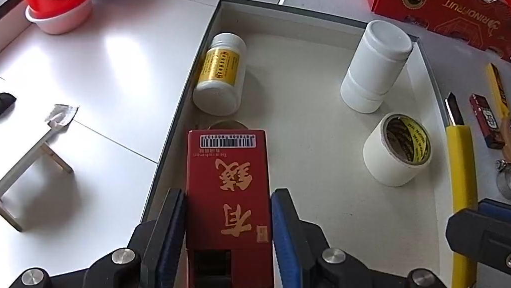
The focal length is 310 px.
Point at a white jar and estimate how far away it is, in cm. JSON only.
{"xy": [219, 87], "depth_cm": 21.1}
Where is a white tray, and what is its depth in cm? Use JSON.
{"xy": [300, 53], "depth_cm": 28.1}
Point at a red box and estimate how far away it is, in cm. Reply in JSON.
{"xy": [228, 228], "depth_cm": 11.2}
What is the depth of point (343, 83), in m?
0.238
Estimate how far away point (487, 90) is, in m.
0.282
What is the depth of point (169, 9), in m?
1.220
